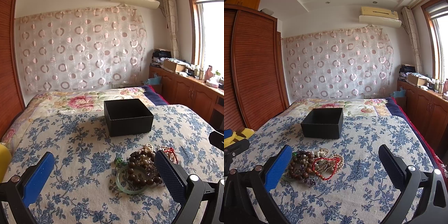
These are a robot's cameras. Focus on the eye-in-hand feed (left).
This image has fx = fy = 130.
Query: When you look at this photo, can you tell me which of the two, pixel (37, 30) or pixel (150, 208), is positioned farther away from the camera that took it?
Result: pixel (37, 30)
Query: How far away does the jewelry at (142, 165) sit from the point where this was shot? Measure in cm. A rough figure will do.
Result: 24
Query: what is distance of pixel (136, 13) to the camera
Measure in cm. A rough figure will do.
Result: 172
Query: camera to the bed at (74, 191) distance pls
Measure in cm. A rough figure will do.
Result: 20
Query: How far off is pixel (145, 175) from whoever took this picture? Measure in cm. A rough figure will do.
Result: 23
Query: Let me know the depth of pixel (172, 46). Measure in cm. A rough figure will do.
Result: 185
